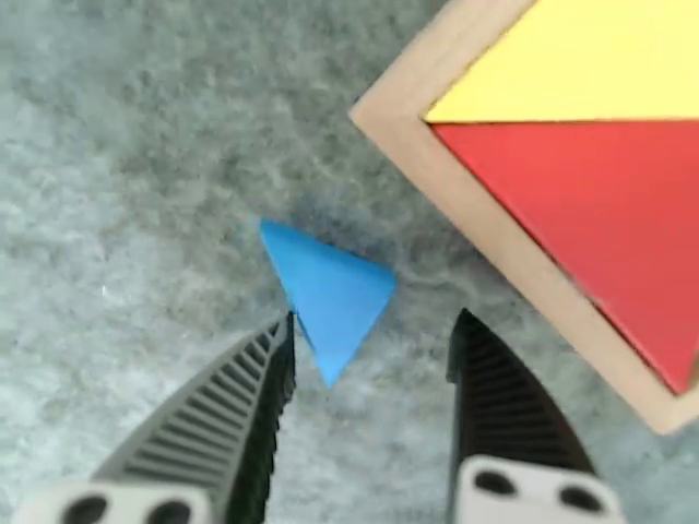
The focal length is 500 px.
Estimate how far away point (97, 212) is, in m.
0.112
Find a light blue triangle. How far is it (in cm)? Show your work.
Location: (327, 289)
Endpoints: (290, 305), (381, 265)
Apparent size = sqrt((381 - 290)^2 + (305 - 265)^2) = 99 px
True size: about 2.2 cm
Depth = focal length * true size / apparent size = 500 * 2.2 / 99 = 11.1 cm
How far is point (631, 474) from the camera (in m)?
0.149
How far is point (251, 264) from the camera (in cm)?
11.7
